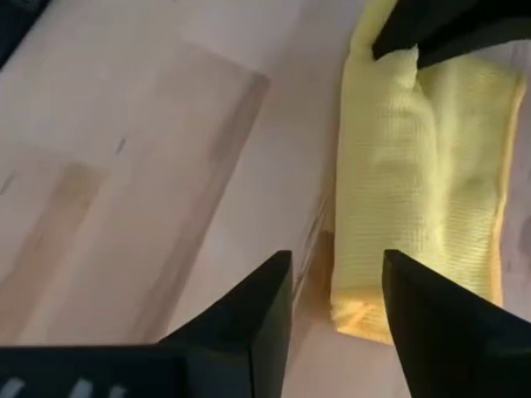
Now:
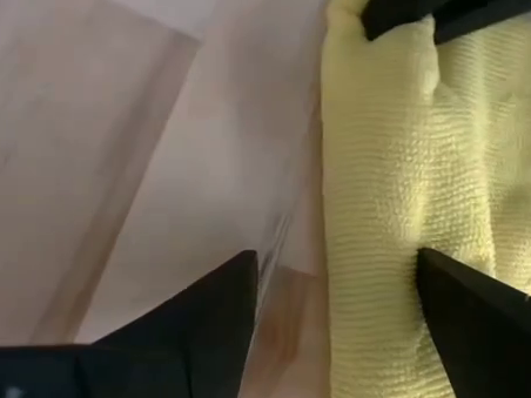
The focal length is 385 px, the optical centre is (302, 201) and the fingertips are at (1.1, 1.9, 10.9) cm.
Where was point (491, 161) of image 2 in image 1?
[456, 153]
